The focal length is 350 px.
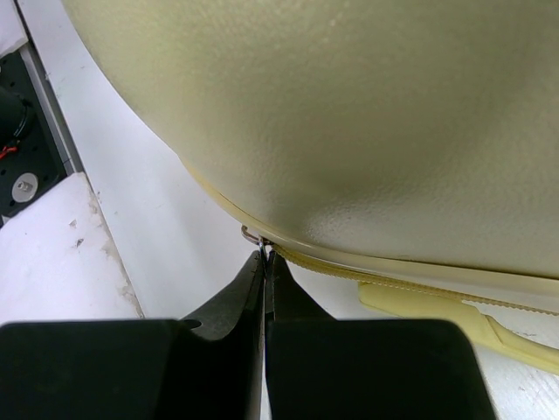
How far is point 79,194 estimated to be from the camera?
30.9 centimetres

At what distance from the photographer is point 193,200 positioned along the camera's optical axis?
0.276 m

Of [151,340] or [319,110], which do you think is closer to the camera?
[151,340]

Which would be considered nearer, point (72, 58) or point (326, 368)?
point (326, 368)

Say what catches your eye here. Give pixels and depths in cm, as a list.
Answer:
- shell (349, 115): 6.9 cm

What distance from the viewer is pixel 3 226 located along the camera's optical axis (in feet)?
1.063

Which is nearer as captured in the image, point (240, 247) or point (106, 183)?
point (240, 247)

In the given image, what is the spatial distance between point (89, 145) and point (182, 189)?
116mm

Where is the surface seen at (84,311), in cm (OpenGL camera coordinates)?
(-15.7, -7.8, -27.3)

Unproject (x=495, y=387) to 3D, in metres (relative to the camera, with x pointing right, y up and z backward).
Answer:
(0.120, -0.098, -0.191)

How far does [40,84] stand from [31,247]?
18.5cm

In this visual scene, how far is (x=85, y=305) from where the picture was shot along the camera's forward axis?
27.4cm

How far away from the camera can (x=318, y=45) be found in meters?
0.060

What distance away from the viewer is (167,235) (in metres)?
0.273

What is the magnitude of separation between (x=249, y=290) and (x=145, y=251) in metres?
0.203

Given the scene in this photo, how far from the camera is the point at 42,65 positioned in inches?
14.99

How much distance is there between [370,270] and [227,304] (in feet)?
0.177

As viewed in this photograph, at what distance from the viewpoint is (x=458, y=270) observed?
10.2 centimetres
